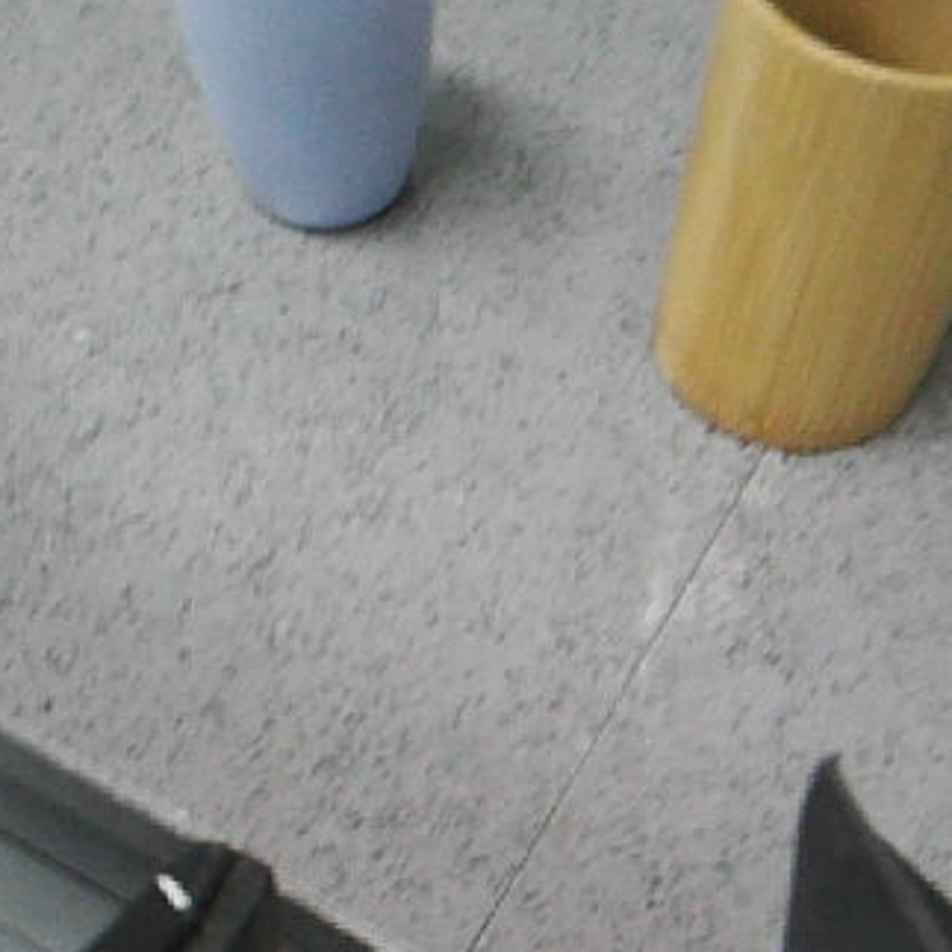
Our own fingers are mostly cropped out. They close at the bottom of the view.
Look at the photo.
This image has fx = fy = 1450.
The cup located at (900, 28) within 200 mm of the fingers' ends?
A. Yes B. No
B

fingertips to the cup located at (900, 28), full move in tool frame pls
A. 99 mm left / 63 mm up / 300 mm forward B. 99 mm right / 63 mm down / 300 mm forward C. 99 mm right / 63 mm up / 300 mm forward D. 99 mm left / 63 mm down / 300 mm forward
C

